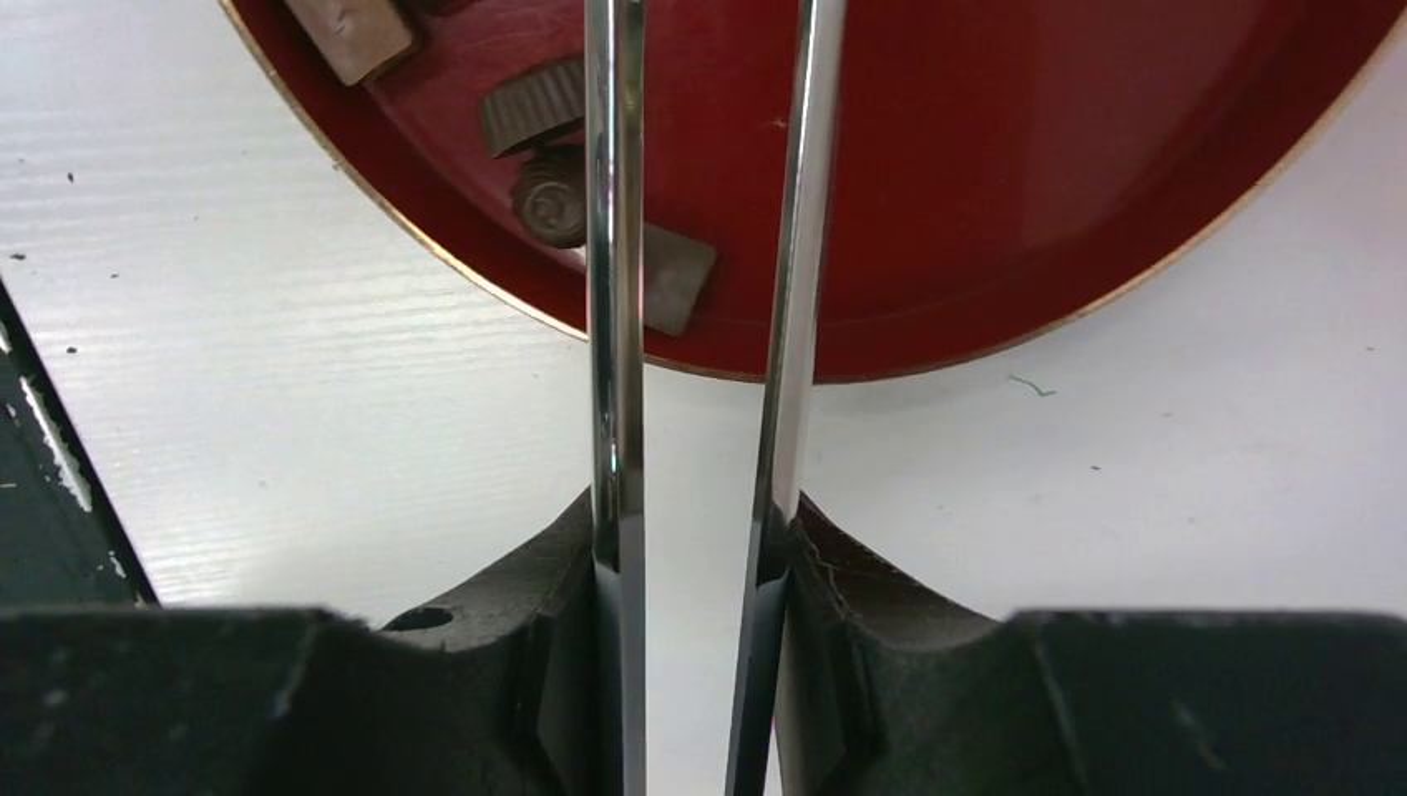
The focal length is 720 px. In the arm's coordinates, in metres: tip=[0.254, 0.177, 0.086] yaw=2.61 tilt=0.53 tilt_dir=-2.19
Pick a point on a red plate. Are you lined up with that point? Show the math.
Red plate: pixel (1062, 128)
Going straight down, the gripper lands at: (681, 363)
Gap right in the picture ≈ 0.106 m
Gap up in the picture ≈ 0.070 m
Picture right, in the arm's axes = (cos(yaw), sin(yaw)) = (cos(2.61), sin(2.61)) = (-0.862, 0.507)
Picture up, in the arm's axes = (-sin(yaw), cos(yaw)) = (-0.507, -0.862)
Move = gap right × picture right + gap up × picture up = 0.106 × (-0.862, 0.507) + 0.070 × (-0.507, -0.862) = (-0.127, -0.007) m
New position = tip + move = (0.254, 0.177) + (-0.127, -0.007) = (0.127, 0.170) m
Length of the move = √((-0.127)² + (-0.007)²) = 0.127 m
Lined up (within 0.02 m)? 0.127 ≥ 0.02, so no
